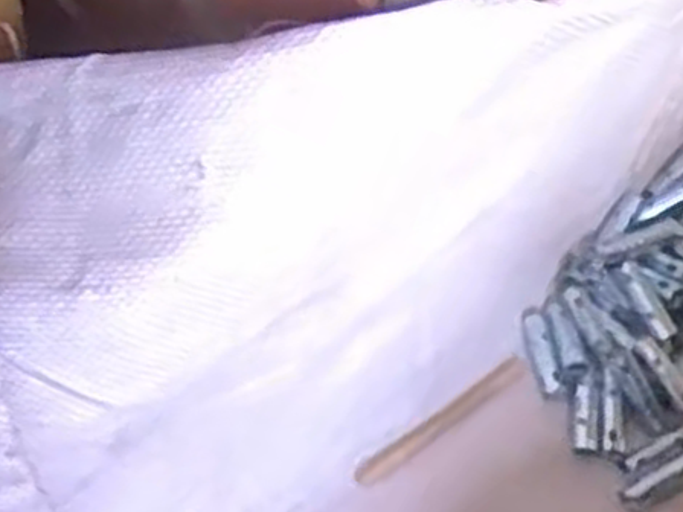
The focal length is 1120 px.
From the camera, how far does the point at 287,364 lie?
0.369m

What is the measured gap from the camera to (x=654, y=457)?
492mm

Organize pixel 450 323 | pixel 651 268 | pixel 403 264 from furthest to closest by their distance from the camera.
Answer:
pixel 651 268, pixel 450 323, pixel 403 264

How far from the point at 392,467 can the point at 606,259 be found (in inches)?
5.56

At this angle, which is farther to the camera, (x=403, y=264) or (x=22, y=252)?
(x=403, y=264)

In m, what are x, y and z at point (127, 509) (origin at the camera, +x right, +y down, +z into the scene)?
(-0.073, 0.087, 0.379)

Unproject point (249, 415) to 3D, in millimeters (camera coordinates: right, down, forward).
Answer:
(-33, 57, 396)

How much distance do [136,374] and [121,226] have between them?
45 mm

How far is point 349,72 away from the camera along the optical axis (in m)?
0.263

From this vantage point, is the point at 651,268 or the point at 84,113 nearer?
the point at 84,113

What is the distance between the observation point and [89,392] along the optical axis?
0.297 meters

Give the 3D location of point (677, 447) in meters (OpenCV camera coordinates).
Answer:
(0.144, 0.082, 0.496)

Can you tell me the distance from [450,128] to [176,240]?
7.4cm

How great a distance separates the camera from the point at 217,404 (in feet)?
1.213

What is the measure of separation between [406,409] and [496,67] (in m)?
0.249

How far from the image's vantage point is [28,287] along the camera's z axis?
0.278 metres

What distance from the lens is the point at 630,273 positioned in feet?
1.724

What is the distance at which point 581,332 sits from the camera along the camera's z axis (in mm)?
511

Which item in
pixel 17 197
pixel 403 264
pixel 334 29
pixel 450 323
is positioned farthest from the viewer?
pixel 450 323

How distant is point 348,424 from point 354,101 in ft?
0.738

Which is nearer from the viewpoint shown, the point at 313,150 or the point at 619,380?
the point at 313,150

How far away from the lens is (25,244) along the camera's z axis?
282 millimetres
